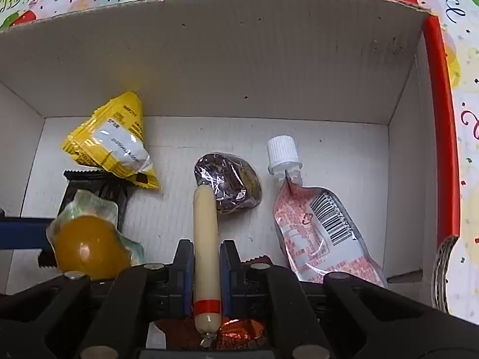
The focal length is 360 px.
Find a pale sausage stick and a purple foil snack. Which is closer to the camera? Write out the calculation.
Pale sausage stick: at (207, 226), depth ≈ 13.5 cm
Purple foil snack: at (228, 180), depth ≈ 19.8 cm
Depths: 13.5 < 19.8
Closer to the camera: pale sausage stick
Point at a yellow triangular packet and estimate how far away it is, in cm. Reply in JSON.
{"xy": [112, 140], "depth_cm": 20.8}
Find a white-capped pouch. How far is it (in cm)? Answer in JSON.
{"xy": [314, 226], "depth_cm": 14.5}
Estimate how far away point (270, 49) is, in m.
0.17
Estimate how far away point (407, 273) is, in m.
0.13
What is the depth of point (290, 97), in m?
0.21
